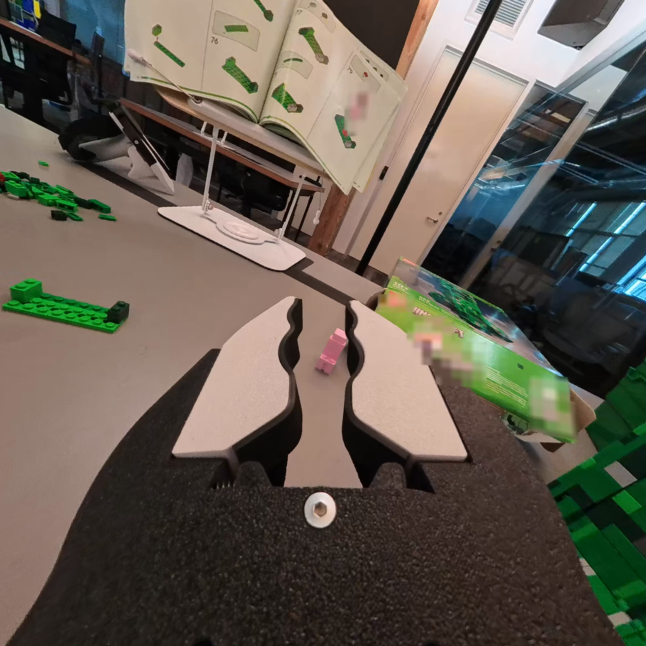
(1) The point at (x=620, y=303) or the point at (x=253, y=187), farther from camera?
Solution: the point at (x=620, y=303)
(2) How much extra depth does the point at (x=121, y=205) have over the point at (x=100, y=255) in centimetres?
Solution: roughly 12 cm
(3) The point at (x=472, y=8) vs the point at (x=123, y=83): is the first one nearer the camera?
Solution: yes
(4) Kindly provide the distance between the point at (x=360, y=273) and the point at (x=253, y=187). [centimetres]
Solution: roughly 84 cm
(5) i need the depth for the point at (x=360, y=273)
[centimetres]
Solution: roughly 161 cm
